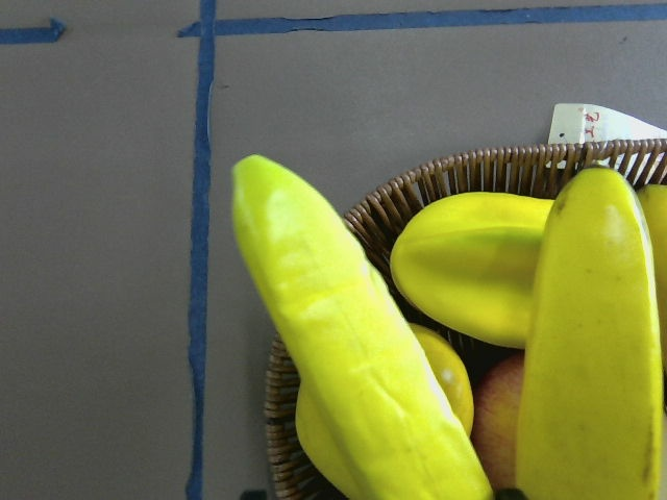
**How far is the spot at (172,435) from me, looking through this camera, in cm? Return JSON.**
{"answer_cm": 25.4}

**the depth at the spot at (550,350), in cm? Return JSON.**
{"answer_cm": 12.6}

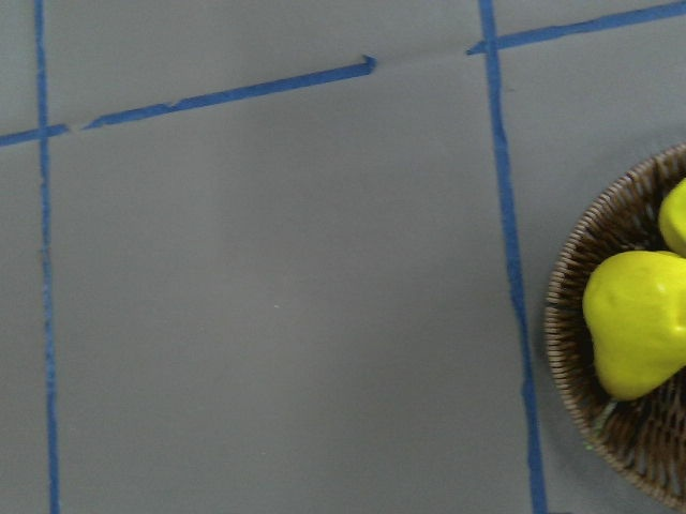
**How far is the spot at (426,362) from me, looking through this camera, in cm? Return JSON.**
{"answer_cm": 36.9}

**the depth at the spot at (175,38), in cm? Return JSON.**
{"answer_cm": 43.1}

